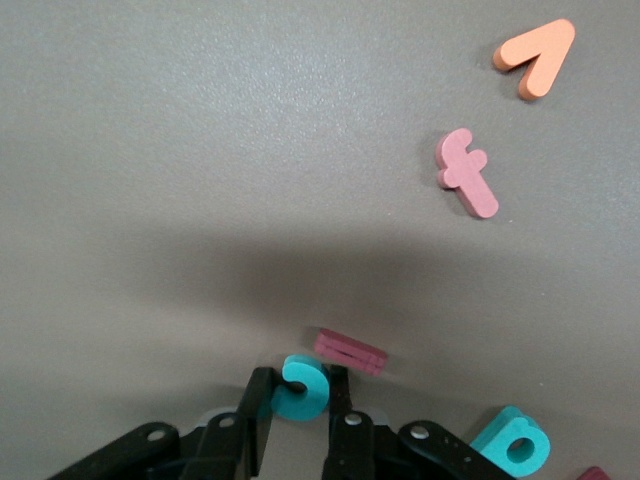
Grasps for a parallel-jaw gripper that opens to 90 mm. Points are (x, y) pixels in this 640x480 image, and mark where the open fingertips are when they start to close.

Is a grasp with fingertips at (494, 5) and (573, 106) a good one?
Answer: Yes

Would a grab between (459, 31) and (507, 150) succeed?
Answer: No

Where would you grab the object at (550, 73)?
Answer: [[511, 1], [563, 119]]

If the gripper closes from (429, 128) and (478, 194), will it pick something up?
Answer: No

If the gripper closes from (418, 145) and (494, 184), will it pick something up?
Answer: No

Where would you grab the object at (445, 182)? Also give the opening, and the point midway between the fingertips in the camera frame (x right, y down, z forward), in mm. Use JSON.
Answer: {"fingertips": [[398, 112], [523, 241]], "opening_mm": 68, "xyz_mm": [51, -24, 142]}

